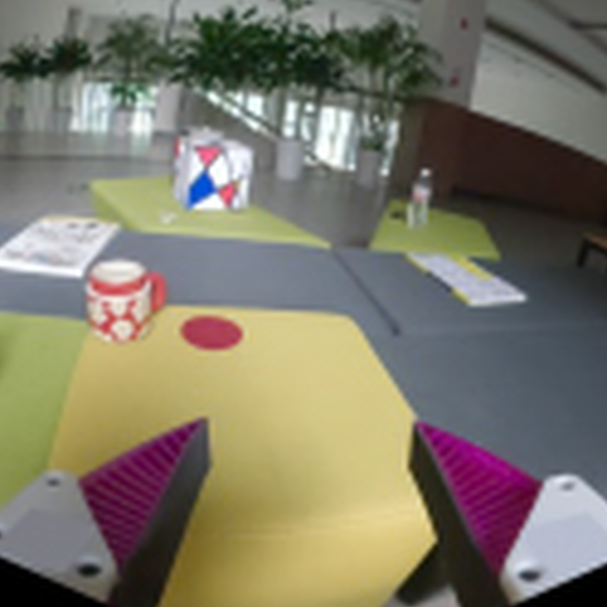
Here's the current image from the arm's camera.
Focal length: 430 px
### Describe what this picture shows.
A two-fingered gripper reaches over a grey and yellow-green surface holding a patterned mug, a red circle, papers, a colourful box and a bottle, with leafy plants in the background of a large indoor space.

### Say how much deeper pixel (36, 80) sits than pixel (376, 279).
4071 mm

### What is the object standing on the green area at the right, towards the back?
It is a clear plastic bottle.

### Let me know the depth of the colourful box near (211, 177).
1280 mm

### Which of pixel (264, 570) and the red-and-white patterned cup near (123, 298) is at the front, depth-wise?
pixel (264, 570)

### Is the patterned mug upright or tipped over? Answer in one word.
Upright

